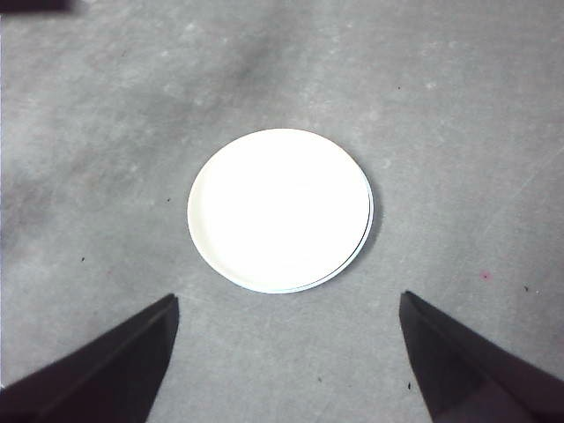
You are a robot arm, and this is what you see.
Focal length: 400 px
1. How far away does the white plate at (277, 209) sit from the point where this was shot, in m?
Somewhere near 0.468 m.
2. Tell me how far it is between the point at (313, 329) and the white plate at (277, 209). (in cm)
About 14.4 cm, straight-line.
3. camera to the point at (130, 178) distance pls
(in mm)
Roughly 530 mm.
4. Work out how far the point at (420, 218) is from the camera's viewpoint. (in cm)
About 44.3 cm.
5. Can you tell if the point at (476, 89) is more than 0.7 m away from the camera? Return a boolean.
false
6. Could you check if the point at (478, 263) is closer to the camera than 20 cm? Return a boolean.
false
